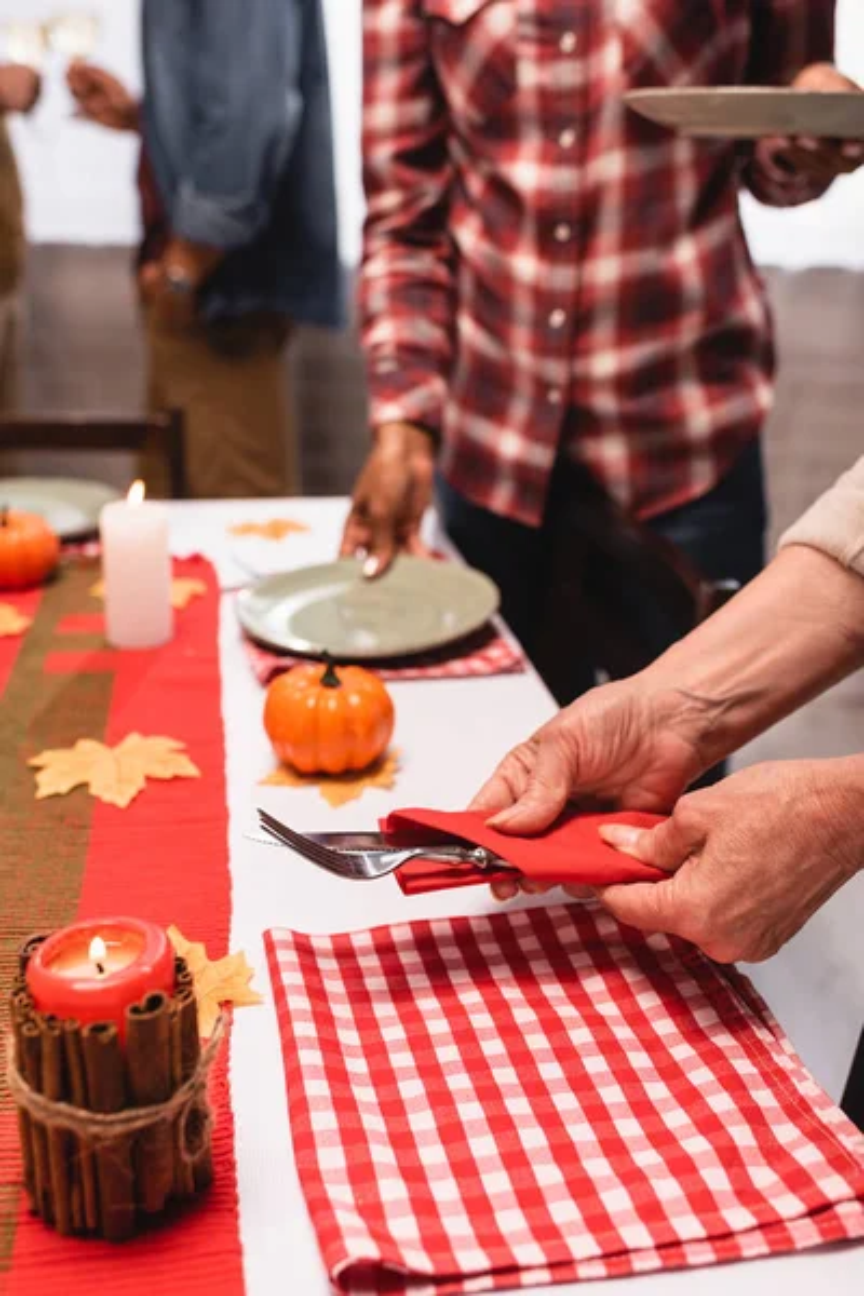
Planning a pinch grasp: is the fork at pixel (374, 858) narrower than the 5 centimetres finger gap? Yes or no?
Yes.
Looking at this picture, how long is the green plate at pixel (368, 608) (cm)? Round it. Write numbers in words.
Twenty-six centimetres.
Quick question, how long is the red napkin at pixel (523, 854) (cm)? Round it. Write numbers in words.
Twenty-one centimetres.
